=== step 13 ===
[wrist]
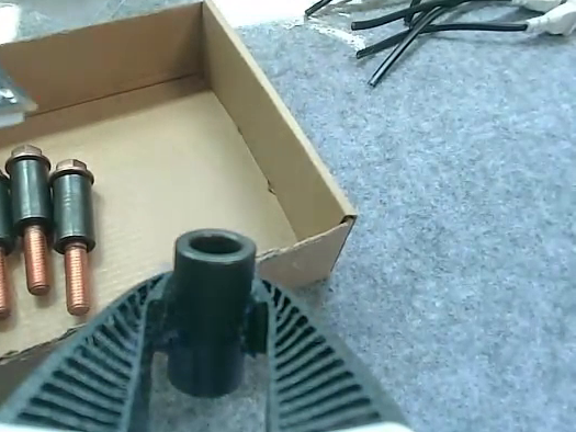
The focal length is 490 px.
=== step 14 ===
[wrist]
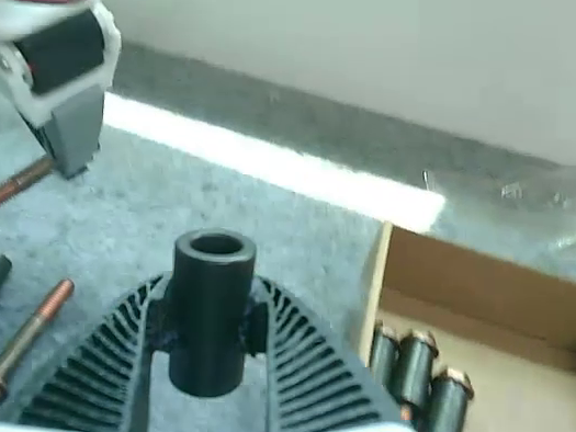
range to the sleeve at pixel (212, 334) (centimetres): 11.4
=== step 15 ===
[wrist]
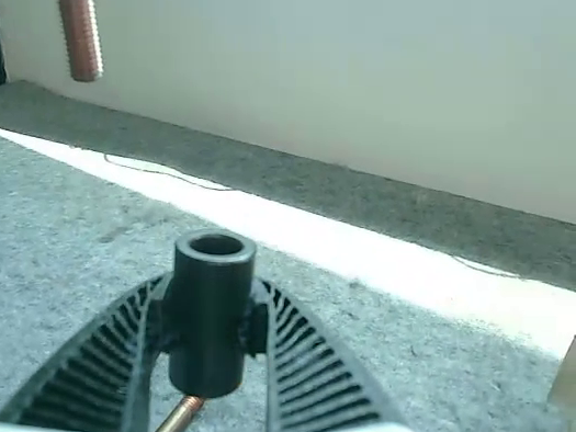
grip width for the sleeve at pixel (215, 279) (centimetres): 1.9
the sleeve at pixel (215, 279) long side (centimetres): 4.0
